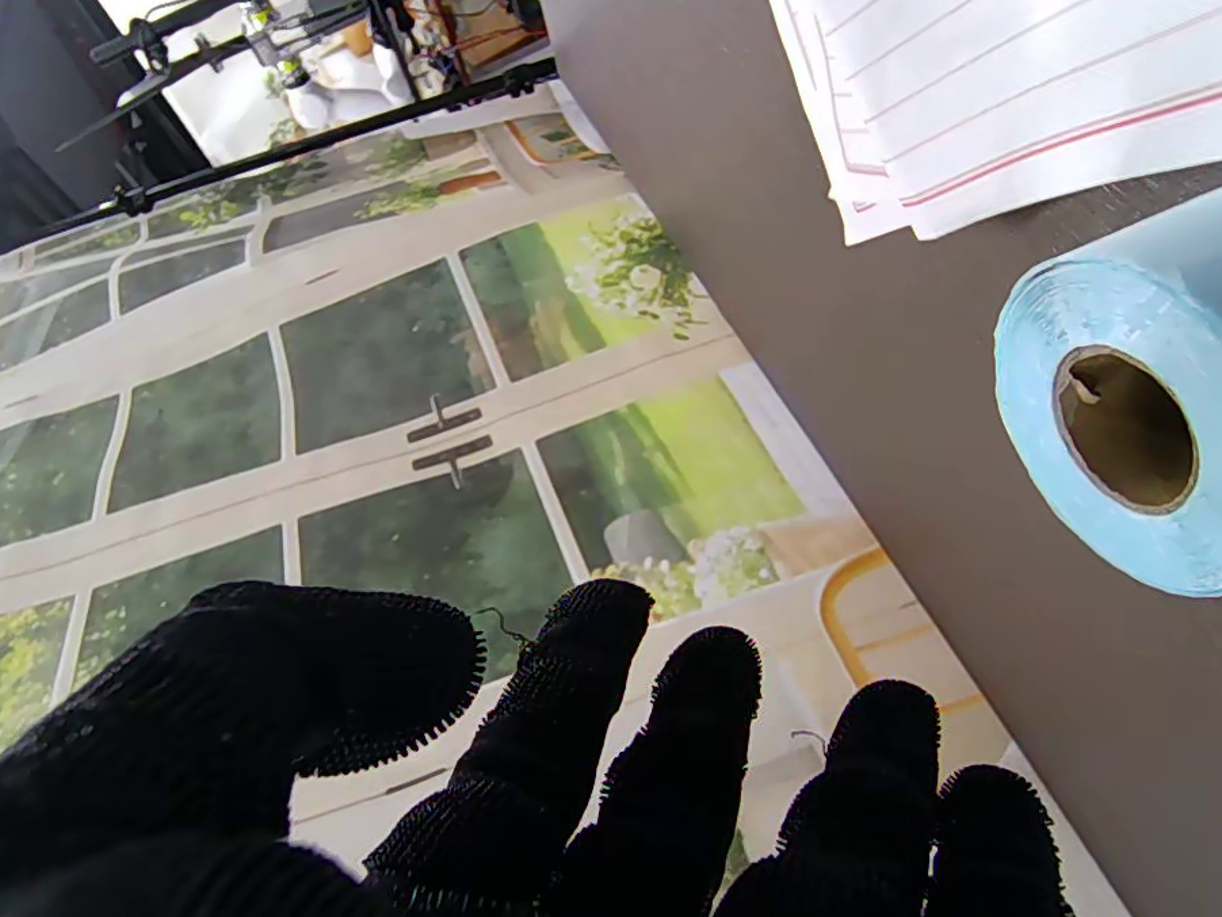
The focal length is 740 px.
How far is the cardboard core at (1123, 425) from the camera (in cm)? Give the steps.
Real size ≈ 4.2 cm
Edges: (1065, 363), (1188, 495)
Apparent size = √((1188 − 1065)² + (495 − 363)²) = 180 px
Depth = focal length × real size / apparent size = 740 × 4.2 / 180 = 17.3 cm
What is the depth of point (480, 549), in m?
0.571
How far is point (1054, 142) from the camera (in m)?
0.235
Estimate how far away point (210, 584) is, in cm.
60.6
